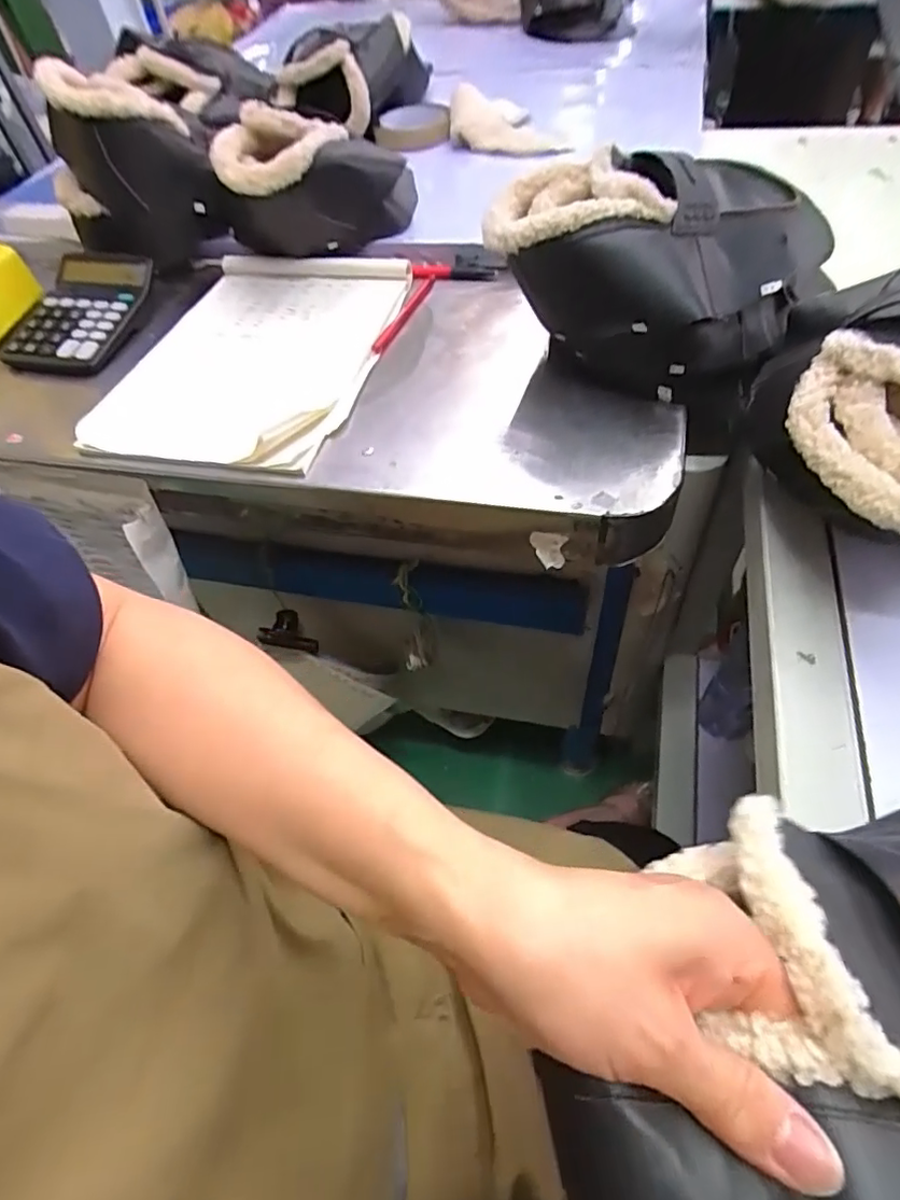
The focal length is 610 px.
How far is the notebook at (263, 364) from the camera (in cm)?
55.6
